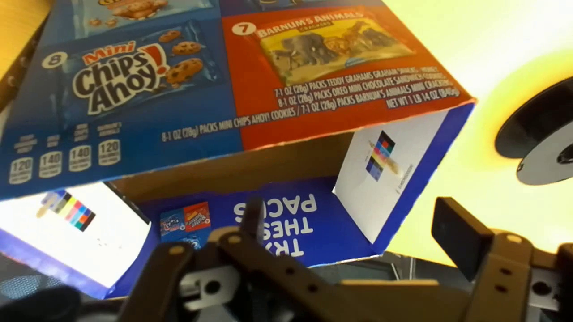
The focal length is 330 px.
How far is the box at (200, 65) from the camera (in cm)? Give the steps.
Physical size ≈ 23.4 cm
Edges: (13, 103), (404, 25)
Size in the image = sqrt((404 - 13)^2 + (103 - 25)^2) = 399 px
Depth = focal length * physical size / size in the image = 330 * 23.4 / 399 = 19.4 cm
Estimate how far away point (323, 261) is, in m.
0.284
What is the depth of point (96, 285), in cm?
25.5
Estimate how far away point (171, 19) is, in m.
0.222
